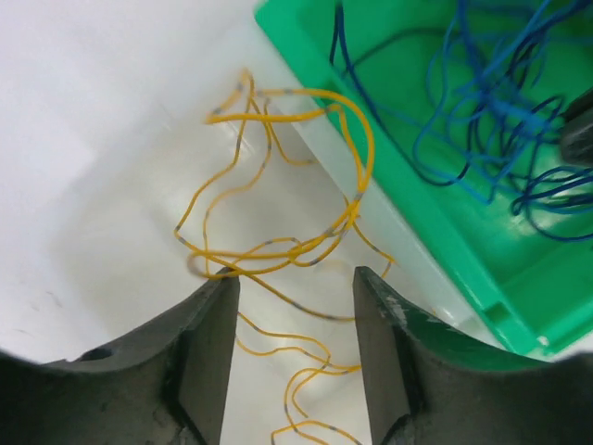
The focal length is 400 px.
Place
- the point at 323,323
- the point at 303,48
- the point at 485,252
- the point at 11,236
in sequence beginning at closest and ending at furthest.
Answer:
the point at 303,48, the point at 485,252, the point at 323,323, the point at 11,236

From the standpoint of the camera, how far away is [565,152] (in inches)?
4.23

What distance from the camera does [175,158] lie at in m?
0.215

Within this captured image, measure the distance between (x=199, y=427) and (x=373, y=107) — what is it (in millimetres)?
154

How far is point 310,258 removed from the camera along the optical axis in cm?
21.1

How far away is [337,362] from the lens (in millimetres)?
218

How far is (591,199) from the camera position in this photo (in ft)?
0.603

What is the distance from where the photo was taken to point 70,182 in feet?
0.742

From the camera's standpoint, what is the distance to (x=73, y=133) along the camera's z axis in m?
0.222

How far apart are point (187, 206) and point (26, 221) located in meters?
0.101

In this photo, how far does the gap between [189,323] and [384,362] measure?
0.151ft

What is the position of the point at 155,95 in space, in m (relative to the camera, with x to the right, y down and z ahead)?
(-0.074, -0.067, 0.211)

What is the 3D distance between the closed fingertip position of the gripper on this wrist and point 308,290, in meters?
0.068

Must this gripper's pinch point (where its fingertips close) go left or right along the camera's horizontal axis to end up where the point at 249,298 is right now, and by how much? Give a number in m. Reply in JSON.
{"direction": "left", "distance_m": 0.025}

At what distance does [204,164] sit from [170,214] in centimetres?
3.4

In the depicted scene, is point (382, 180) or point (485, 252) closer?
point (382, 180)

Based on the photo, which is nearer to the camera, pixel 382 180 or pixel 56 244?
pixel 382 180

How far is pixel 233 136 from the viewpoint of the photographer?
0.682 feet

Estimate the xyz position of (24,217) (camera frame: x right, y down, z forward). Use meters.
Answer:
(-0.159, -0.003, 0.234)

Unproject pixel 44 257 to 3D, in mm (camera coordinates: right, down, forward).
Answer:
(-148, 21, 236)

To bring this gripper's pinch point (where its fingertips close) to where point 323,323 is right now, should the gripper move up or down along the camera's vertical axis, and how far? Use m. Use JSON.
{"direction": "down", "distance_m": 0.035}

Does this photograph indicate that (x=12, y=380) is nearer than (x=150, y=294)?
Yes

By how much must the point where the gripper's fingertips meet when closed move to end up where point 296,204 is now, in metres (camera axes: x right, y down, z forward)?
(0.001, -0.028, 0.059)

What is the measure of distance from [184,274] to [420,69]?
162 millimetres

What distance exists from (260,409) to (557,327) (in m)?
0.160

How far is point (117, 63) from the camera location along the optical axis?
21.2cm

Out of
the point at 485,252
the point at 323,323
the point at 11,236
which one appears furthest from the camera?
the point at 11,236
